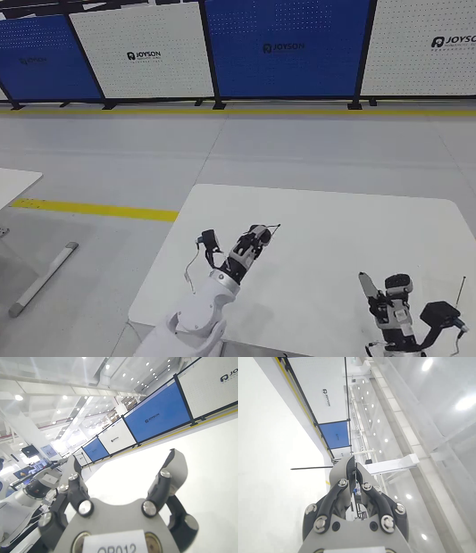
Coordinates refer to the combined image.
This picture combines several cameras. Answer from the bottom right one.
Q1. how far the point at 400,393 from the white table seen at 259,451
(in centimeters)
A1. Best guess: 523.6cm.

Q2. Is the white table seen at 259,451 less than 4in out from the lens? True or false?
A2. False

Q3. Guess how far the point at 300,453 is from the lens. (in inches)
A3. The camera is 16.3in from the point at 300,453.

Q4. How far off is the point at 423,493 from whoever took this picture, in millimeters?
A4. It's roughly 3287mm from the lens.

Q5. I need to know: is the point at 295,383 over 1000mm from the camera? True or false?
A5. True

